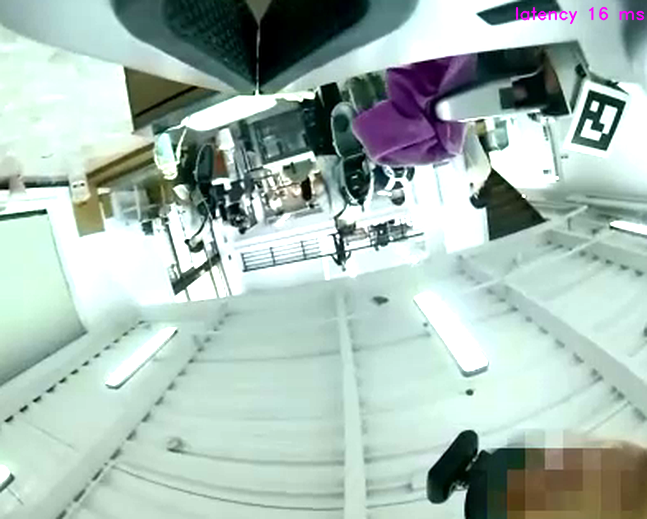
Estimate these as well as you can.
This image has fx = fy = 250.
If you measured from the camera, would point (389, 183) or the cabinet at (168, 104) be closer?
the cabinet at (168, 104)
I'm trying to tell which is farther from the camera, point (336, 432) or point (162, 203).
point (162, 203)
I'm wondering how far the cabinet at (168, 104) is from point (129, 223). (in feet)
~14.1 ft
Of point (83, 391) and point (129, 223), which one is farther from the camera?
point (129, 223)
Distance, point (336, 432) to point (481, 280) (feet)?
~8.6 ft
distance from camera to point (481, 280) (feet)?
~10.6 ft
